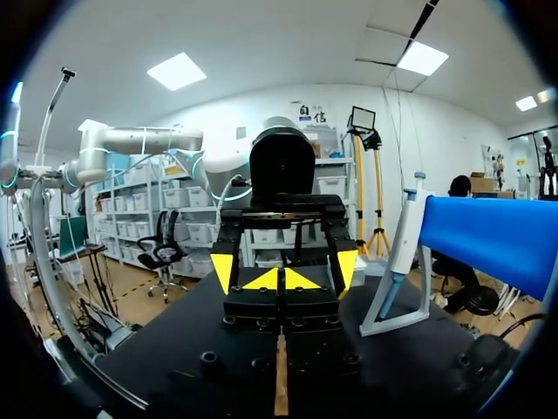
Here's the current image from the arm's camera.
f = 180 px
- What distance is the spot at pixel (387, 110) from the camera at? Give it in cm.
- The spot at pixel (387, 110) sits about 213.5 cm away.
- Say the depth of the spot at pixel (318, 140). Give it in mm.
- The depth is 2270 mm.
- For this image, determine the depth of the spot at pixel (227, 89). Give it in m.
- The depth is 2.238 m.
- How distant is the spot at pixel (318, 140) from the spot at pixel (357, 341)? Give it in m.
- Approximately 2.310 m.
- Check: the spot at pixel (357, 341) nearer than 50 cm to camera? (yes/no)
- yes
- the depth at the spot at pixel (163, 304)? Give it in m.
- It's 1.404 m away.
